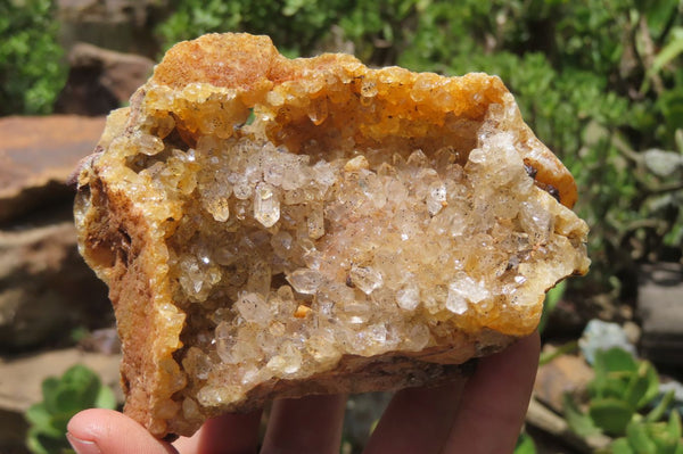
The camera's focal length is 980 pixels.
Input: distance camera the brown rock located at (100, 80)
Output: 60.2cm
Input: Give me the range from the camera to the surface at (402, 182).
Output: 27.9cm
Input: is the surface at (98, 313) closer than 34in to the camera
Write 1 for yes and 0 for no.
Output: 1
